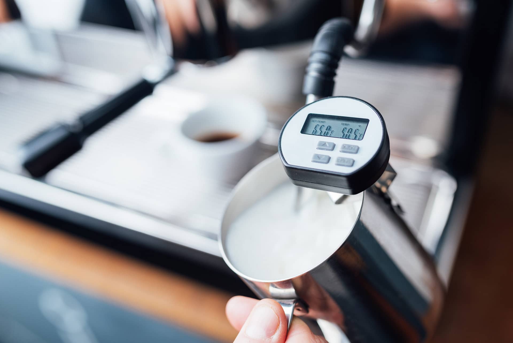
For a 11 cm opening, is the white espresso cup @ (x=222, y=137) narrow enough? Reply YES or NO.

YES

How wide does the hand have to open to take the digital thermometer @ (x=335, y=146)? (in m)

0.051 m

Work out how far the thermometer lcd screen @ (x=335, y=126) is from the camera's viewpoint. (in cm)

25.6 cm

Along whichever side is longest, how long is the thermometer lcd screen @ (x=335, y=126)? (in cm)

3.0 cm

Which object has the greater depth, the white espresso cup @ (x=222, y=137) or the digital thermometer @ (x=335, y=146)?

the white espresso cup

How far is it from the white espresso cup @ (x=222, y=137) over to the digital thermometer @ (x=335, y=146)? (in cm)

23.2 cm

